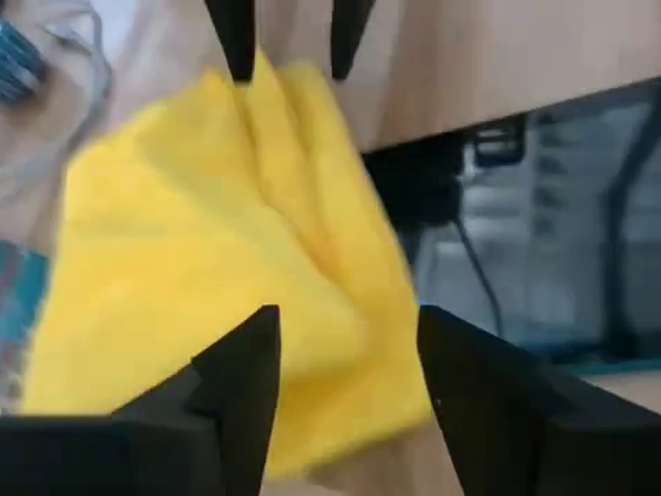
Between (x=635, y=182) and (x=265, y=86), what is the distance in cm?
17.4

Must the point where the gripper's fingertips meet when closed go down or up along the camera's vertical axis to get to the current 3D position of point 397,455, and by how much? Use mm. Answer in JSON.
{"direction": "down", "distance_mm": 56}

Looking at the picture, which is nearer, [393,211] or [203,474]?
[203,474]

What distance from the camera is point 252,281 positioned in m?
0.174

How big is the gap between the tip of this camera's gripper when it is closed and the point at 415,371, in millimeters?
65

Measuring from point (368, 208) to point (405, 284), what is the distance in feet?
0.124

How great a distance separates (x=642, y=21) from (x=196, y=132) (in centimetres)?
21.2

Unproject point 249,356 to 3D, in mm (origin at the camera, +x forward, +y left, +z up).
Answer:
(76, 14, -19)

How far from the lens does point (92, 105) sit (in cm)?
30.9

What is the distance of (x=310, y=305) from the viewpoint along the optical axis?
0.164 metres

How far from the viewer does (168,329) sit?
0.574 ft

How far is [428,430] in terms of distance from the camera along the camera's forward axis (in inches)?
6.41

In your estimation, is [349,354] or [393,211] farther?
[393,211]

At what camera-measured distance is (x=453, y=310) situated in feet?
0.573

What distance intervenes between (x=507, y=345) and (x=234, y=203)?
14.4 cm

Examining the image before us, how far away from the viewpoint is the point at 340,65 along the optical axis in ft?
0.586

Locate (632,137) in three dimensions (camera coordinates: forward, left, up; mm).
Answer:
(177, -118, 43)

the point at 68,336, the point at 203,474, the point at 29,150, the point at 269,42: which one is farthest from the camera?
the point at 29,150

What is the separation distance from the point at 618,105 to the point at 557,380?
0.531 feet

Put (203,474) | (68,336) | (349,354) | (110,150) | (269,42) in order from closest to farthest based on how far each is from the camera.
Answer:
(203,474)
(349,354)
(68,336)
(110,150)
(269,42)

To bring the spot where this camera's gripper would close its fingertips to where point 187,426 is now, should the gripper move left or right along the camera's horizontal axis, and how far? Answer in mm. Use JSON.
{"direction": "left", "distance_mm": 23}

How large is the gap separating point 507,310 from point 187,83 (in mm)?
239

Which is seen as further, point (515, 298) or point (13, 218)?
point (13, 218)

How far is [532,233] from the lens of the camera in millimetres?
175

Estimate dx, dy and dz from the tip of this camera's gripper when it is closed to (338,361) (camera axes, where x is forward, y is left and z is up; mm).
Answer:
(49, 3, -20)

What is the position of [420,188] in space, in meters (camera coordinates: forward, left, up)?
(0.199, -0.040, 0.026)

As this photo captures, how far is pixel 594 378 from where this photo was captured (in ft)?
0.491
